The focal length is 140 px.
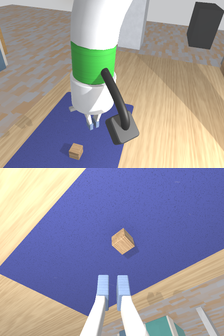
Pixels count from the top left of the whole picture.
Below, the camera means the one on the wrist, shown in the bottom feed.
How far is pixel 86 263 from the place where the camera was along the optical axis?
0.984 ft

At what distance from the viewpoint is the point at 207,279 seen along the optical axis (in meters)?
0.341

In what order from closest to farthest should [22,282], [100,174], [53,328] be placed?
[100,174] → [22,282] → [53,328]

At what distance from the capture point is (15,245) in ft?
0.874

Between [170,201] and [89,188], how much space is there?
4.97 inches

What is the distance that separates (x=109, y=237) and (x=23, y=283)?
0.784 ft

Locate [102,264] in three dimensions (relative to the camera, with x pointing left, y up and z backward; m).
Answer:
(0.019, -0.027, -0.302)

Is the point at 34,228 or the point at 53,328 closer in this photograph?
the point at 34,228

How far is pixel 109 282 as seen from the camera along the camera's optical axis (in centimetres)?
33.8

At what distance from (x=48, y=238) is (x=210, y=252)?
0.321m

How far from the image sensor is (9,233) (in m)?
0.250

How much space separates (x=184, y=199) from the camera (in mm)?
221

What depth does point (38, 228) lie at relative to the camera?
0.245 metres

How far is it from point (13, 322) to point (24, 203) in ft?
1.359

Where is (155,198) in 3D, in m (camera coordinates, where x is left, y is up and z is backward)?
(-0.067, 0.082, -0.219)

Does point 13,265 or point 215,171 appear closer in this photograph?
point 215,171

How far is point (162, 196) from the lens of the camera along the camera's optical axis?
0.217 meters
